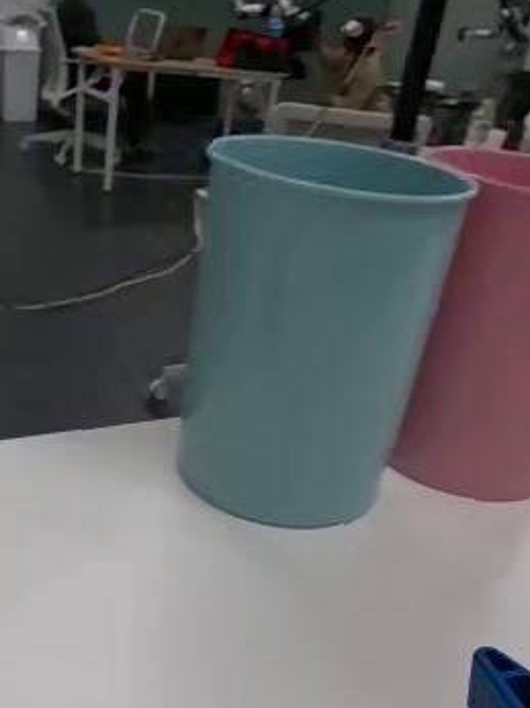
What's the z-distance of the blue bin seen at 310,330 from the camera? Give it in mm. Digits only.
471
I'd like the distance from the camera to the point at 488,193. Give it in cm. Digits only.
53.4
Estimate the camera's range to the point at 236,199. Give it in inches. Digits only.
18.4
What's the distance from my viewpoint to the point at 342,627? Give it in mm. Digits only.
444
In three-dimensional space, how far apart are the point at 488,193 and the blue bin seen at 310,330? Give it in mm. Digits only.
155
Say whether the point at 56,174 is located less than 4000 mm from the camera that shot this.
no
